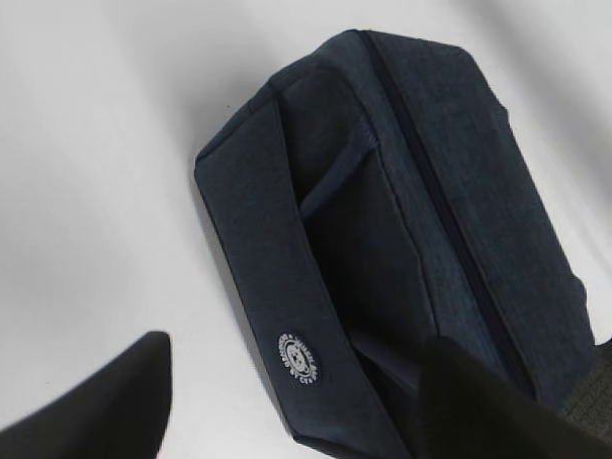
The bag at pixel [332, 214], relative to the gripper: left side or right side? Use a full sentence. With the gripper as reference, the bag at pixel [332, 214] sits to the right.
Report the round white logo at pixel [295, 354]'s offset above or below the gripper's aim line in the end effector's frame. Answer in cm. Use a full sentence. For the arm to point straight at the round white logo at pixel [295, 354], its up/down shift in the end effector's frame is 12.5 centimetres down.
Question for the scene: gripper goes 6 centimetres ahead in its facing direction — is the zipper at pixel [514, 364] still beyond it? yes
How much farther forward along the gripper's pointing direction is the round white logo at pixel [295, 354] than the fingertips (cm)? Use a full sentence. The forward distance from the fingertips along the gripper's axis to the round white logo at pixel [295, 354] is 17.6 centimetres.
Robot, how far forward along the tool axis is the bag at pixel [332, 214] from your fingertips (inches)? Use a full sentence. Depth-wise, along the approach, the bag at pixel [332, 214] lies in front of the fingers by 5.6 inches.
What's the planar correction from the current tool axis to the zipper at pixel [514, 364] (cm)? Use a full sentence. The in-plane displacement from the gripper axis to the zipper at pixel [514, 364] amounts to 10.4 centimetres right and 7.4 centimetres down.
